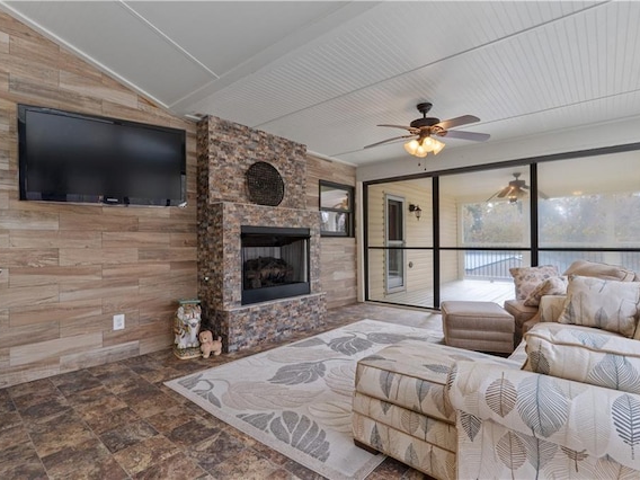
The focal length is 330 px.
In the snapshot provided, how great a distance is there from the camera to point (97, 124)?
2874 millimetres

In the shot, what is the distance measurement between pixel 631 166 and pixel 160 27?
17.1 feet

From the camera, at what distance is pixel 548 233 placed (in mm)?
4390

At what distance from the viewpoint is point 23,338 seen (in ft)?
9.06

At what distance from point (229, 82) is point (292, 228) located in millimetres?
1886

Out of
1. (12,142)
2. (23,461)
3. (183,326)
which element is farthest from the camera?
(183,326)

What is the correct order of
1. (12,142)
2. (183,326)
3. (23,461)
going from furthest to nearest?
(183,326) > (12,142) > (23,461)

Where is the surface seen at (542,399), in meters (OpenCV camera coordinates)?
(0.71, 0.51, 1.05)

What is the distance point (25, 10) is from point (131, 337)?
2.88m

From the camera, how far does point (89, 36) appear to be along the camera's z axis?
2.77 m

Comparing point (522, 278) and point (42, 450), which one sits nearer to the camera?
point (42, 450)

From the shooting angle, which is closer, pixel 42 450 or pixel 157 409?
pixel 42 450

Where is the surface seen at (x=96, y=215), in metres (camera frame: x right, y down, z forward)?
(-2.07, -0.23, 3.14)

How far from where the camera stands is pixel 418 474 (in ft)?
5.30

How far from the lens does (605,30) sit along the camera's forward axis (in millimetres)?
2273

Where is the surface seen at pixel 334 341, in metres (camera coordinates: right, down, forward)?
(0.16, 1.15, 3.74)

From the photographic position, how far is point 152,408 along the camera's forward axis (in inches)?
91.0

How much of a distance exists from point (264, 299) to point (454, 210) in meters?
3.31

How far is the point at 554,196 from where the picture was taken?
4361 mm

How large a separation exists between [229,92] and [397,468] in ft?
10.7

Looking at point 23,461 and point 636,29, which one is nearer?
point 23,461

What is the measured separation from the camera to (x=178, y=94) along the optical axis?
130 inches

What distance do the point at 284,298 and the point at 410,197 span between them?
9.76 feet
